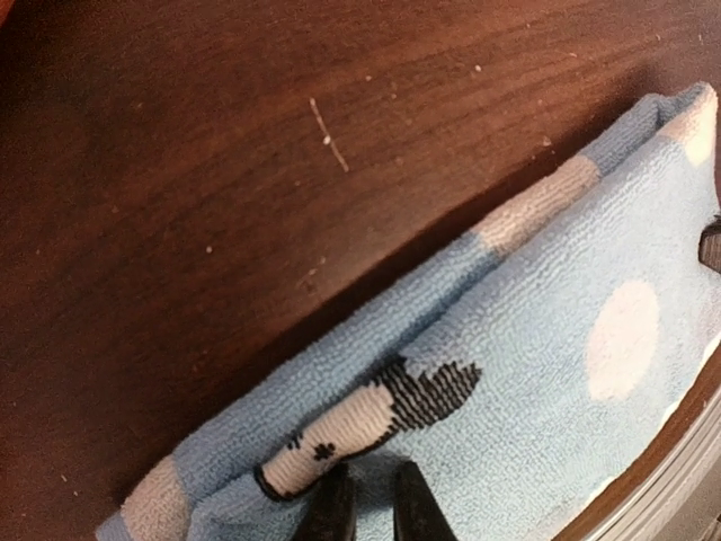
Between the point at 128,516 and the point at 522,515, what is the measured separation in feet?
0.428

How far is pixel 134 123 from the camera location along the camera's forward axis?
0.065 m

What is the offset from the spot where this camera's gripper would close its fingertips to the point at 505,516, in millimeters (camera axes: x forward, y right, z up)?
(19, 47, -31)

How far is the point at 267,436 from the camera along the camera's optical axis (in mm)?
80

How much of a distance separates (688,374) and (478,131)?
0.538 ft

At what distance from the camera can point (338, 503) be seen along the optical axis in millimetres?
71

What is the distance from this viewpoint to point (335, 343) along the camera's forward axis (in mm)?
84

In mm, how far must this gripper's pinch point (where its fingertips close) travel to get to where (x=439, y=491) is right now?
22

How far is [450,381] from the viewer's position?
0.087 m

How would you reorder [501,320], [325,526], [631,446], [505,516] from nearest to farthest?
1. [325,526]
2. [501,320]
3. [505,516]
4. [631,446]

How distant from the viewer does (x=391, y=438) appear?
0.086 m

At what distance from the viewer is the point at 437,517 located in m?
0.065

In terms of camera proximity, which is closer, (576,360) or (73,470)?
(73,470)

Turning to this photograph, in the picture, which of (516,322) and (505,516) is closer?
(516,322)

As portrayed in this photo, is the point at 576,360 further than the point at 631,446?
No

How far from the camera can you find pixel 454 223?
93mm

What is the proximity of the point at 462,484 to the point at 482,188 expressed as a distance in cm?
8.5

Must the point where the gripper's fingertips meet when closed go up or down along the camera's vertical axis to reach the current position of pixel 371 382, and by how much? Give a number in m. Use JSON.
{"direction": "up", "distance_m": 0.030}

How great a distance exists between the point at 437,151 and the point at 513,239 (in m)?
0.029

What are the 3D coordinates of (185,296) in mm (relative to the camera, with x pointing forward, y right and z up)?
(76, -40, -3)

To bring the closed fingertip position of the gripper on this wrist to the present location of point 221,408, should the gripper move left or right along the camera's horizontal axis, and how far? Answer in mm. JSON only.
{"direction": "left", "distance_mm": 37}

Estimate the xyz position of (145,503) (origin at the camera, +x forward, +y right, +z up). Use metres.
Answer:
(0.076, -0.059, -0.058)

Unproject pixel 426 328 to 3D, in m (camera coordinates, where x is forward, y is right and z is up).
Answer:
(0.088, 0.013, -0.011)

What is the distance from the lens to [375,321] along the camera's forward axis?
0.085 meters

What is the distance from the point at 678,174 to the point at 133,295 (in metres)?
0.170

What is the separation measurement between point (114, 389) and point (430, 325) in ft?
0.255

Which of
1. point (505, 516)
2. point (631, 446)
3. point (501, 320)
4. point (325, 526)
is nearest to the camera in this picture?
point (325, 526)
